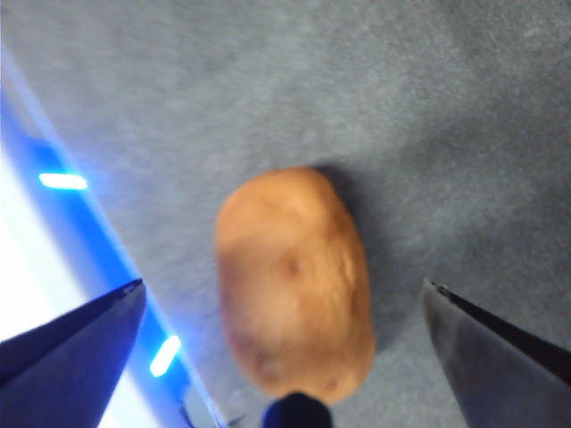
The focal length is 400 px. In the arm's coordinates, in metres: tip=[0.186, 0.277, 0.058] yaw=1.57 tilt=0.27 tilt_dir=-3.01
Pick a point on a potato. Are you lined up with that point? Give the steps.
Potato: at (294, 281)
Where the gripper would land: (292, 285)
Error right in the picture ≈ 0.000 m
Error up in the picture ≈ 0.002 m
Picture right, in the arm's axes = (cos(yaw), sin(yaw)) = (cos(1.57), sin(1.57)) = (0.001, 1.000)
Picture up, in the arm's axes = (-sin(yaw), cos(yaw)) = (-1.000, 0.001)
Move = error right × picture right + error up × picture up = 0.000 × (0.001, 1.000) + 0.002 × (-1.000, 0.001) = (-0.002, 0.000) m
New position = tip + move = (0.186, 0.277) + (-0.002, 0.000) = (0.184, 0.277) m
Length of the move = √((-0.002)² + 0.000²) = 0.002 m
Lined up (within 0.02 m)? 0.002 < 0.02, so yes
